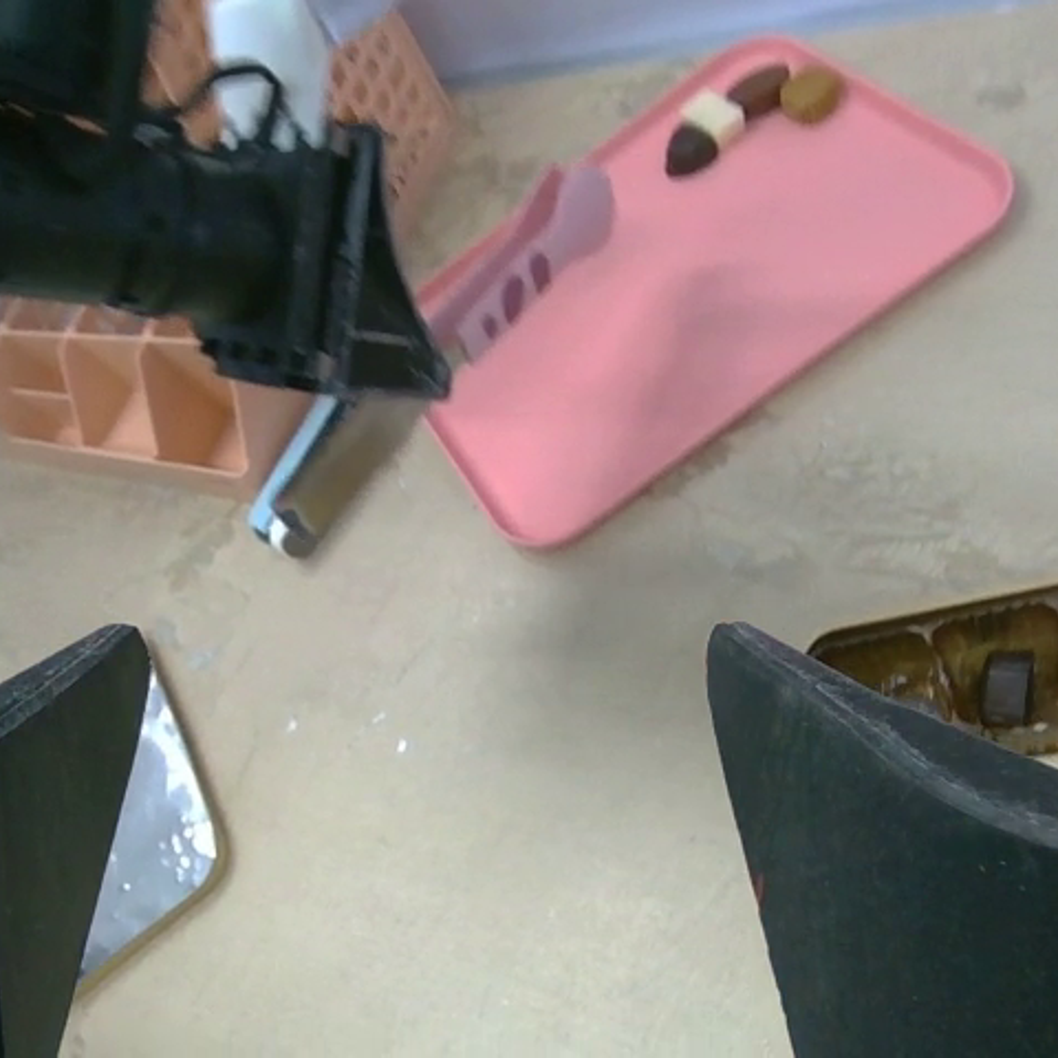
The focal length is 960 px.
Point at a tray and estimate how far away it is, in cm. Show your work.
Location: (763, 252)
Endpoints: (444, 448), (906, 106)
Span in pixels = sqrt((906 - 444)^2 + (448 - 106)^2) = 575 px
Physical span: about 30.7 cm
Distance from the camera = focal length * physical span / span in pixels = 960 * 30.7 / 575 = 51.3 cm
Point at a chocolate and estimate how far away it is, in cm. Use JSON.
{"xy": [757, 89], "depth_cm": 54.8}
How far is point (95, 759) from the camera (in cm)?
12.7
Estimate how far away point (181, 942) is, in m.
0.498
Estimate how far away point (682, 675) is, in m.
0.436
